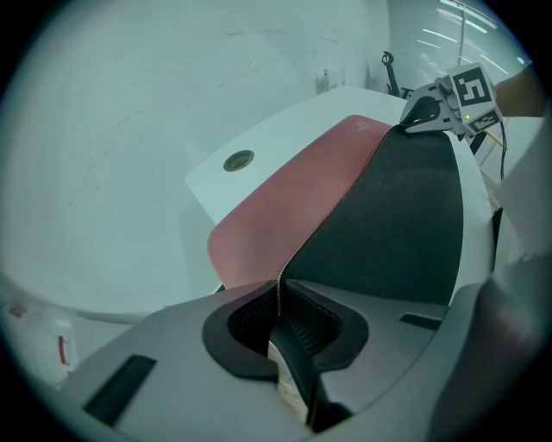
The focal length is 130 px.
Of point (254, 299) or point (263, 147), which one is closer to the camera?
point (254, 299)

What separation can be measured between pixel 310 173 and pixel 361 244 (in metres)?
0.116

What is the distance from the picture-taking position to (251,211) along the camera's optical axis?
166 mm

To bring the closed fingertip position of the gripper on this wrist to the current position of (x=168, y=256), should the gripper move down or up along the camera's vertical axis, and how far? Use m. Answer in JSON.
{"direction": "down", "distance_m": 0.092}

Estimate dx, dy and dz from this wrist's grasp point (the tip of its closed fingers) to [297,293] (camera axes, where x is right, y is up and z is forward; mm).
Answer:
(8, -3, -19)

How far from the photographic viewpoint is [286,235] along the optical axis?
140mm

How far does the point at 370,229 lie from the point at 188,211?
514 millimetres

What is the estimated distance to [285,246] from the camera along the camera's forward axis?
0.441 feet

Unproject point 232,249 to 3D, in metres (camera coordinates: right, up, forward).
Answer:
(-0.053, -0.034, 0.147)

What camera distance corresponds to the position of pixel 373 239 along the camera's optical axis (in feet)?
0.398

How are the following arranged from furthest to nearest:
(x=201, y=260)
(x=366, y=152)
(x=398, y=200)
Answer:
(x=201, y=260) > (x=366, y=152) > (x=398, y=200)

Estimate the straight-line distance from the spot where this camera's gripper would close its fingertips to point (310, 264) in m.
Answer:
0.029

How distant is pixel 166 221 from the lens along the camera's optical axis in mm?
365

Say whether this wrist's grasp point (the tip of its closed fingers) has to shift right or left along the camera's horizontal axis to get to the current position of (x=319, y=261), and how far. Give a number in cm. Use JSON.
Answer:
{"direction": "right", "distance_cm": 3.4}

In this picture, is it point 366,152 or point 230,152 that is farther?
point 230,152

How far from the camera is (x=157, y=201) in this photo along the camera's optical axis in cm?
31.6

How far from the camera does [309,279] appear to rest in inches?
4.59

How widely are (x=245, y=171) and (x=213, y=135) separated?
280mm

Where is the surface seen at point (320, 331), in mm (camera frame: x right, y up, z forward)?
(28, -74, 68)

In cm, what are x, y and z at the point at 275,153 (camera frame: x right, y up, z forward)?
(-0.3, 12.5, 22.8)

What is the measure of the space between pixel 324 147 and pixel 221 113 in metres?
0.372

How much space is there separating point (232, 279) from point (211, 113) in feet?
1.530

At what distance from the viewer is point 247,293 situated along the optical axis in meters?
0.084

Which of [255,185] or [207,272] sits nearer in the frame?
[255,185]

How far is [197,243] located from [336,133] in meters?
0.609

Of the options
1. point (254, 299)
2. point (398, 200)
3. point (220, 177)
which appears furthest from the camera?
point (220, 177)

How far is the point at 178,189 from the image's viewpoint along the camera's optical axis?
1.173 ft
